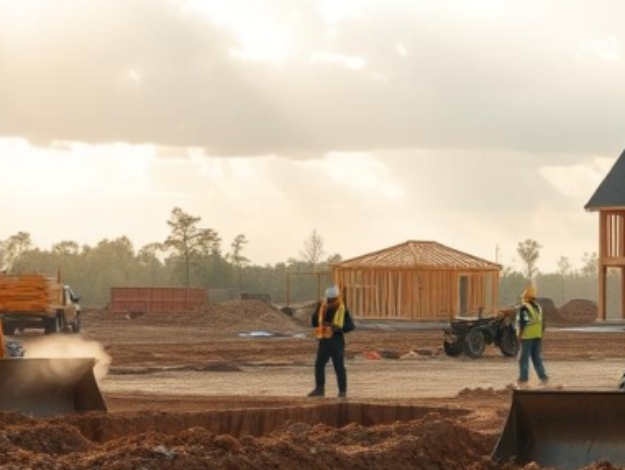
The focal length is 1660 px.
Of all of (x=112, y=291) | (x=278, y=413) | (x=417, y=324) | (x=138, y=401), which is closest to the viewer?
(x=278, y=413)

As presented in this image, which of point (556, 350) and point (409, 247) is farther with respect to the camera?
point (409, 247)

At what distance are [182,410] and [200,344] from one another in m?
25.1

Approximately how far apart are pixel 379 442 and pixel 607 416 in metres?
2.38

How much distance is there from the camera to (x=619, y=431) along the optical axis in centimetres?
1269

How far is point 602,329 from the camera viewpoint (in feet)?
176

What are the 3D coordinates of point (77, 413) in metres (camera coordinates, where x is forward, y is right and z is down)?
(18.31, -2.57, 1.95)

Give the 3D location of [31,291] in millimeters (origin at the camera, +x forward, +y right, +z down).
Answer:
(46868, -7816, 1592)

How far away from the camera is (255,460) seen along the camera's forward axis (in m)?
12.3

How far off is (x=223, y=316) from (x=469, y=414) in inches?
1733

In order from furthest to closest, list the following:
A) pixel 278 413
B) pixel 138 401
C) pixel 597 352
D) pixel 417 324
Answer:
pixel 417 324 > pixel 597 352 > pixel 138 401 > pixel 278 413

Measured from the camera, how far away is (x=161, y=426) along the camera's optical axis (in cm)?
1808

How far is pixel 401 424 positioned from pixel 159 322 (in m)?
48.0

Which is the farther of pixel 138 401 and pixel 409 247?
pixel 409 247

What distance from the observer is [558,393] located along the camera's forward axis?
12.9 meters

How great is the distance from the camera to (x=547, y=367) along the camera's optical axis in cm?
3426

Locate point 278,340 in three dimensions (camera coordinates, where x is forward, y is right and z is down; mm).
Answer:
(49833, -1028, 3175)

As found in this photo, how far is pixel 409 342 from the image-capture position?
44.3m

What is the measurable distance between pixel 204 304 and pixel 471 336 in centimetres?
3331

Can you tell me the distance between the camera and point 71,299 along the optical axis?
50.0 metres

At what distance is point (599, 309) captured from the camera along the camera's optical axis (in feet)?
184

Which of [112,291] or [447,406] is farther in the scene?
[112,291]

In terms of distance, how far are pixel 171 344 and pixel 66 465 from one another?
3620cm
